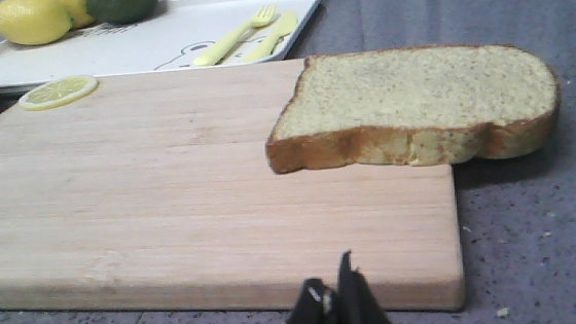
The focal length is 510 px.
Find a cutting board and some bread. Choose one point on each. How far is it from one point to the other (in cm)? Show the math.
Cutting board: at (145, 203), depth ≈ 25.0 cm
Bread: at (433, 105), depth ≈ 25.4 cm
Offset across the image ≈ 15.1 cm
Depth offset = 25.4 - 25.0 = 0.4 cm
Straight-line distance = √(offset across the image² + depth offset²) = √(15.1² + 0.4²) = 15.1 cm
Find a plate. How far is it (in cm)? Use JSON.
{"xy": [166, 41], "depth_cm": 54.5}
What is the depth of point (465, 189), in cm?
24.8
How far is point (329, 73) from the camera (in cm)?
31.3
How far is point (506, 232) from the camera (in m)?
0.216
